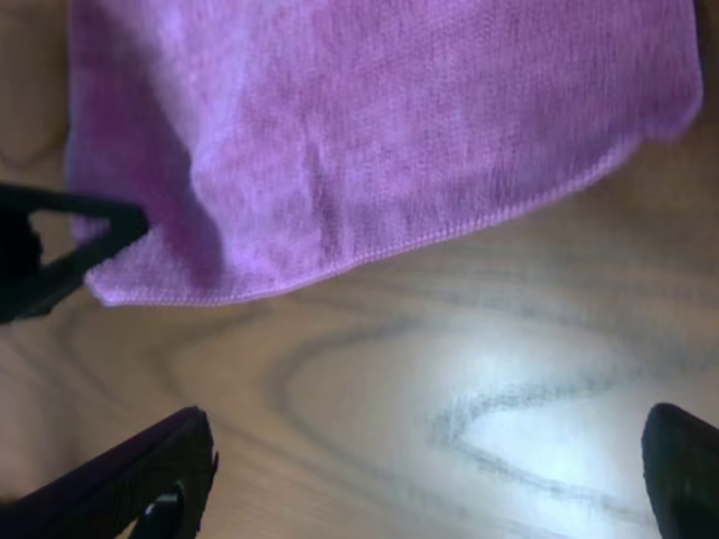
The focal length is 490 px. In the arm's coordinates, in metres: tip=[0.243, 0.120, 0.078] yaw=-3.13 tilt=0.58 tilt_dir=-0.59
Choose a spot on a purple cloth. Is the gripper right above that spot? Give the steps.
Purple cloth: pixel (322, 132)
Where the gripper would land: (542, 339)
Error right in the image: about -0.096 m
Error up in the image: about 0.079 m
Image right, in the arm's axes = (cos(yaw), sin(yaw)) = (cos(-3.13), sin(-3.13)) = (-1.000, -0.012)
Image up, in the arm's axes = (-sin(yaw), cos(yaw)) = (0.012, -1.000)
Move = error right * image right + error up * image up = -0.096 * (-1.000, -0.012) + 0.079 * (0.012, -1.000) = (0.097, -0.078) m
New position = tip + move = (0.243, 0.120) + (0.097, -0.078) = (0.340, 0.042) m
Length of the move = sqrt(0.097^2 + (-0.078)^2) = 0.124 m
Lined up (within 0.02 m)? 0.124 >= 0.02, so no
